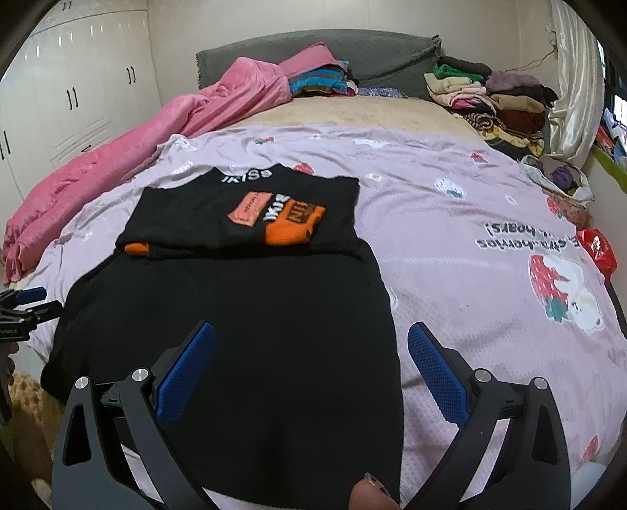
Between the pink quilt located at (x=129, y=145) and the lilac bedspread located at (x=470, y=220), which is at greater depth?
The pink quilt is farther.
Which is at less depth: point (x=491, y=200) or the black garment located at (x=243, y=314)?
The closer one is the black garment located at (x=243, y=314).
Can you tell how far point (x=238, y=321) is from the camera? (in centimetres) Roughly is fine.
It's 21 centimetres away.
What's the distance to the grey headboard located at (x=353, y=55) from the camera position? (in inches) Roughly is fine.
About 55 inches from the camera.
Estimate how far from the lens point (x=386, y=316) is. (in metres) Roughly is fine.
I'd estimate 0.19 metres.
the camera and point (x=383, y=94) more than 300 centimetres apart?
No.
